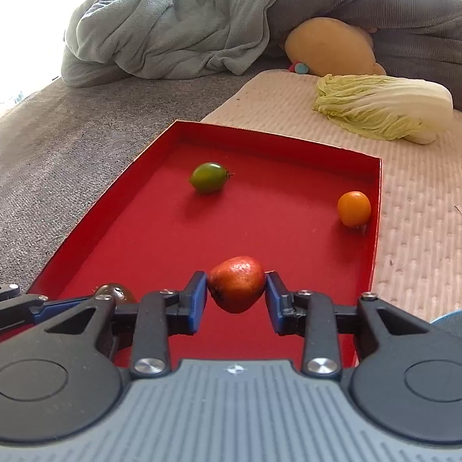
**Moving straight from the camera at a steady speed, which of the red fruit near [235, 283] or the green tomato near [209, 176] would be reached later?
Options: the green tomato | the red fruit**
the green tomato

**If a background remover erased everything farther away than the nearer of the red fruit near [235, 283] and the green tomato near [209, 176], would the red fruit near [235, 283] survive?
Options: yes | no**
yes

